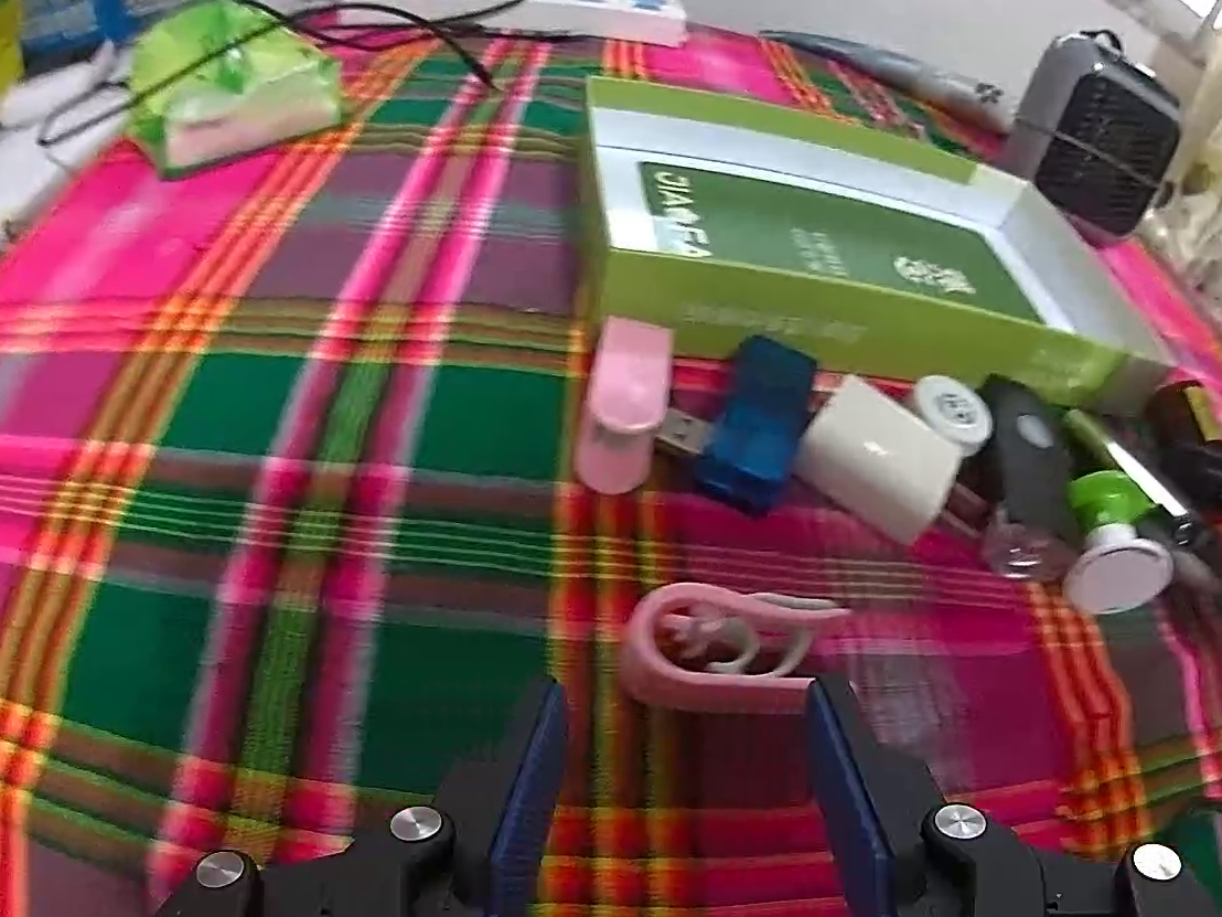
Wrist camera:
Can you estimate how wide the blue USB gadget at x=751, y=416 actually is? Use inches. 0.8 inches
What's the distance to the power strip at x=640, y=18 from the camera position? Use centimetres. 38.3 centimetres
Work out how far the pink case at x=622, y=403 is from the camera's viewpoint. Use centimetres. 15.0 centimetres
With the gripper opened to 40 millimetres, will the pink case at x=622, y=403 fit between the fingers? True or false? true
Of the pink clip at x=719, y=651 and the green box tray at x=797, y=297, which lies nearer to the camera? the pink clip
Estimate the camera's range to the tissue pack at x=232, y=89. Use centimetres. 19.0 centimetres
